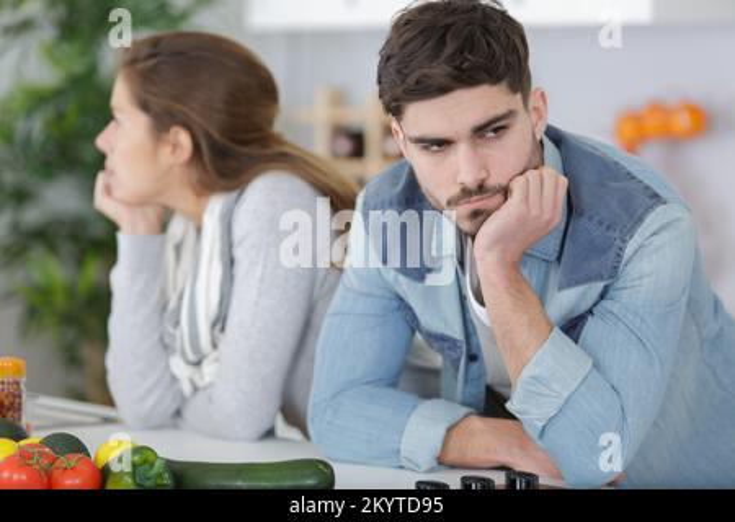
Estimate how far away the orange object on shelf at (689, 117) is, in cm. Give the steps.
Endpoints: (669, 119), (708, 119)
Actual size ~ 6.4 cm
Size in the image = 708 - 669 = 39 px
Focal length ~ 3170 px
Distance = focal length * actual size / size in the image = 3170 * 6.4 / 39 = 520.2 cm
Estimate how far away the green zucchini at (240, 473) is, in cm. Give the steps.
Endpoints: (170, 473), (334, 473)
Actual size ~ 16.2 cm
Size in the image = 334 - 170 = 164 px
Distance = focal length * actual size / size in the image = 3170 * 16.2 / 164 = 313.1 cm
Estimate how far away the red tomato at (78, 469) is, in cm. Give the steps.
Endpoints: (48, 474), (101, 474)
Actual size ~ 5.1 cm
Size in the image = 101 - 48 = 53 px
Distance = focal length * actual size / size in the image = 3170 * 5.1 / 53 = 305.0 cm
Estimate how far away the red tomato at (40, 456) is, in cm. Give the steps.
Endpoints: (19, 445), (53, 464)
Actual size ~ 3.7 cm
Size in the image = sqrt((53 - 19)**2 + (464 - 445)**2) = 39 px
Distance = focal length * actual size / size in the image = 3170 * 3.7 / 39 = 300.7 cm
